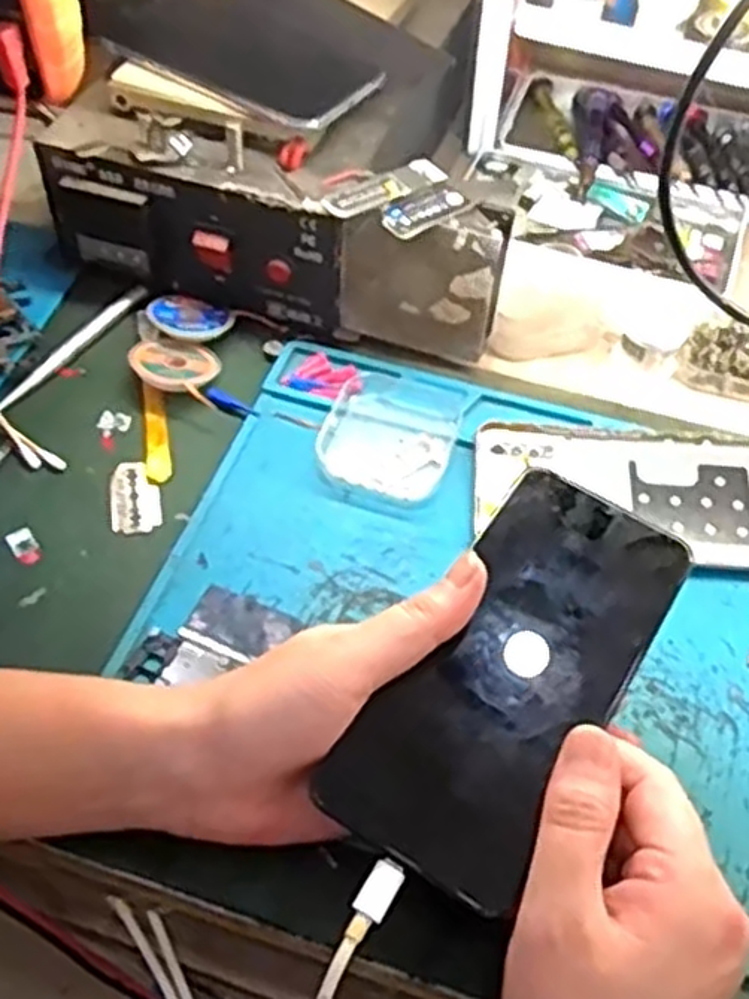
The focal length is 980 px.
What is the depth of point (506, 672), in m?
0.338
